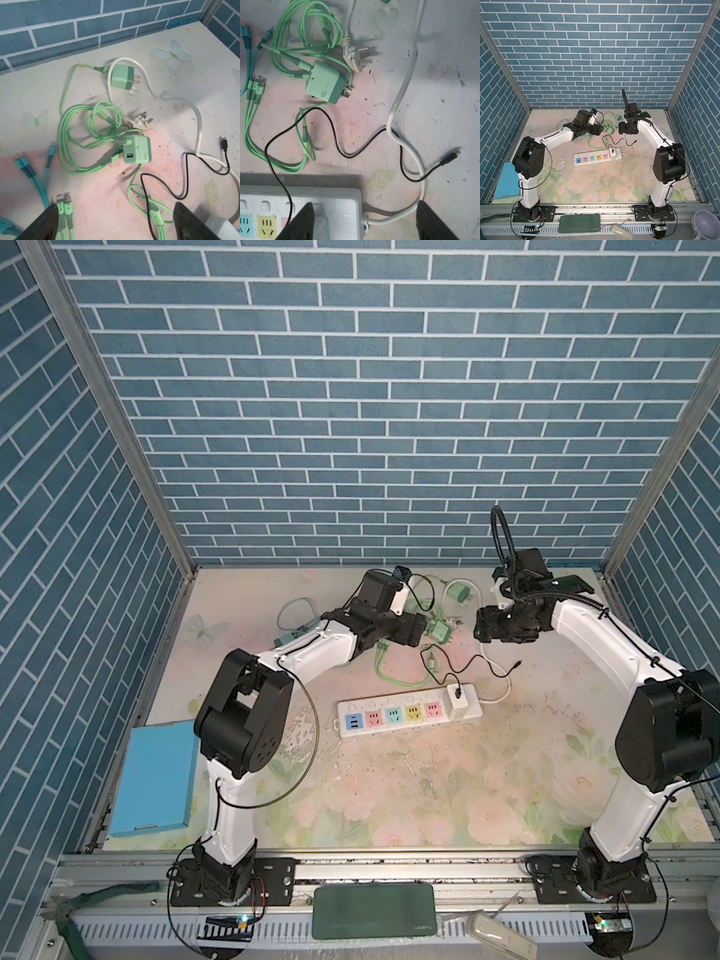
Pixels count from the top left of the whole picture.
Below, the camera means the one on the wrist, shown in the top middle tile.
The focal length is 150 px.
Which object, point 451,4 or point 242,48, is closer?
point 451,4

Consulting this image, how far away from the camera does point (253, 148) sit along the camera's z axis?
10.60 inches

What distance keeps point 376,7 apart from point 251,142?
29.1 centimetres

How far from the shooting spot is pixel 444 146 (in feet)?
0.691

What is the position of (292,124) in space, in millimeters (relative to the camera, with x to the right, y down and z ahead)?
(-111, 7, 256)

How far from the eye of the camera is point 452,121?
8.18 inches

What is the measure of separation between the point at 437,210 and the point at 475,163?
0.266 feet

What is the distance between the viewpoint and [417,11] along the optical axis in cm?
21.2

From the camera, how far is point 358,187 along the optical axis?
0.777ft

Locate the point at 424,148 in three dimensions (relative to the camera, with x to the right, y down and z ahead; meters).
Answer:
(0.093, 0.038, 0.216)

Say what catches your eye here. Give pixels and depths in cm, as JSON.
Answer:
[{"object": "power strip", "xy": [248, 193], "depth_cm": 24.1}]

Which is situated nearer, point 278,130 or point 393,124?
point 393,124

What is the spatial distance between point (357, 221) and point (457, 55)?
250 millimetres

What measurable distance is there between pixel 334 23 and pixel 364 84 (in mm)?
86

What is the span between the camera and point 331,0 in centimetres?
23.7

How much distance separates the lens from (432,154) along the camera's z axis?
214 mm

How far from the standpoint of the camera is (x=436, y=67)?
0.689 ft

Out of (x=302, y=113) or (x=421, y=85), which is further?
(x=302, y=113)
